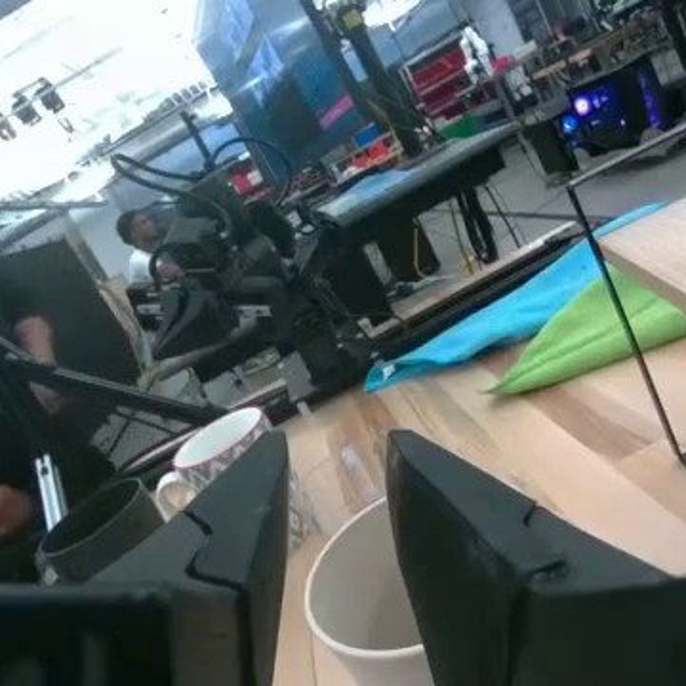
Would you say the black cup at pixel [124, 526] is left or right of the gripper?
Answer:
left
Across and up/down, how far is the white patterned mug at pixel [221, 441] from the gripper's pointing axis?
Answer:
left 5.4 centimetres and down 18.5 centimetres
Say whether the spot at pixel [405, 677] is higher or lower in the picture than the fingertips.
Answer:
lower
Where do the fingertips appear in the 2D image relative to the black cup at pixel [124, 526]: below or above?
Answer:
above
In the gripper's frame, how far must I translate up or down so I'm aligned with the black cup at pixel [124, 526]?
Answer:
down 19.2 centimetres
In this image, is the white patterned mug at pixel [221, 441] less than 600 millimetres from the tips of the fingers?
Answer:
yes
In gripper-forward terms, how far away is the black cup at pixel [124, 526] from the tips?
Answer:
23.6 centimetres
